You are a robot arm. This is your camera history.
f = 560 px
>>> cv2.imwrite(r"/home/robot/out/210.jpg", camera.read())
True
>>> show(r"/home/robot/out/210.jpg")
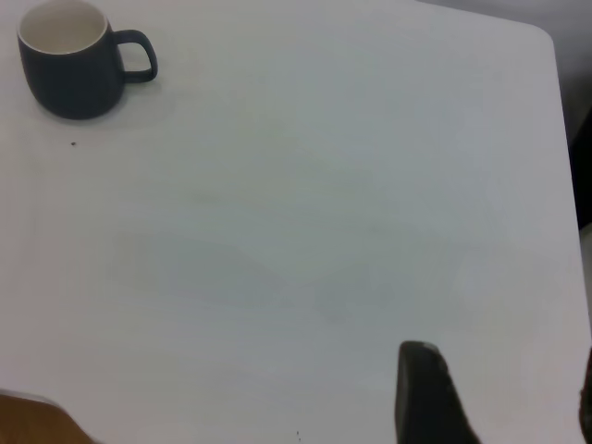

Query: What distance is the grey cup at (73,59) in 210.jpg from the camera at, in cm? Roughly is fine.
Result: 50 cm
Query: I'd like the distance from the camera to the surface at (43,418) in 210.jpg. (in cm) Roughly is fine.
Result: 42 cm
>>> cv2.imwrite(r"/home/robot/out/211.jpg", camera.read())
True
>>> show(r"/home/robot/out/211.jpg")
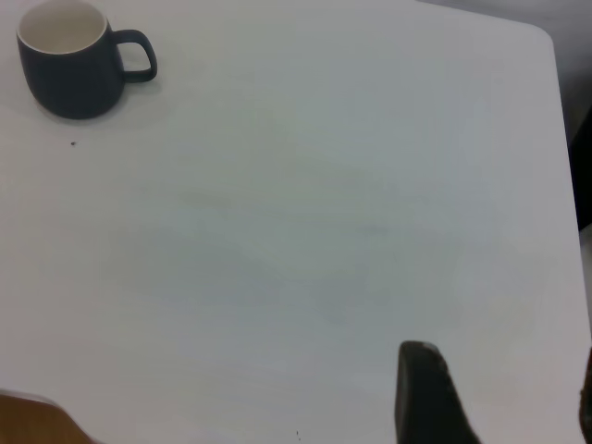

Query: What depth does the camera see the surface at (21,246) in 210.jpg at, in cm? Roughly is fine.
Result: 49 cm
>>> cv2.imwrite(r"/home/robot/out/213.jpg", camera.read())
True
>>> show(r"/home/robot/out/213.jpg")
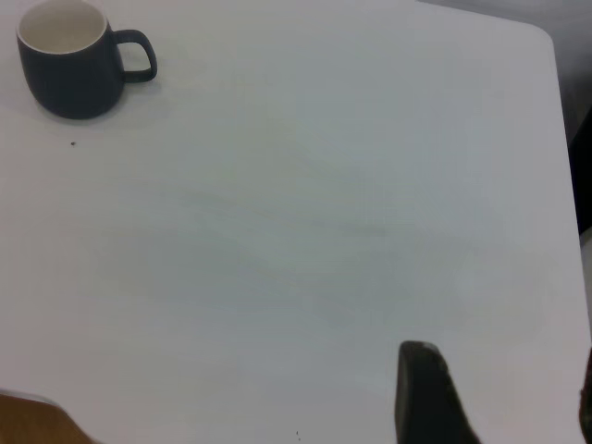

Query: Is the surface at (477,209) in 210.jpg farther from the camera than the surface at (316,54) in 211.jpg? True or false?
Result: false
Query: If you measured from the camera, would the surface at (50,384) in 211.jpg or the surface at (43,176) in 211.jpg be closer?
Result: the surface at (50,384) in 211.jpg
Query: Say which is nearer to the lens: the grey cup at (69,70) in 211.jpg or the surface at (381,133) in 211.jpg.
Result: the grey cup at (69,70) in 211.jpg
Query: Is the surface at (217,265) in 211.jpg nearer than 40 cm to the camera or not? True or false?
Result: false
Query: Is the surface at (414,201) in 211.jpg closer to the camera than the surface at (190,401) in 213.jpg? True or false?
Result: false
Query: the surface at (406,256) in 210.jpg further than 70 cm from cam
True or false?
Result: false
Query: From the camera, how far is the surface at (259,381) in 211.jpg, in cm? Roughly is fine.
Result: 45 cm
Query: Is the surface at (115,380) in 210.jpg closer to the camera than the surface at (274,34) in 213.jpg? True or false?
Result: true
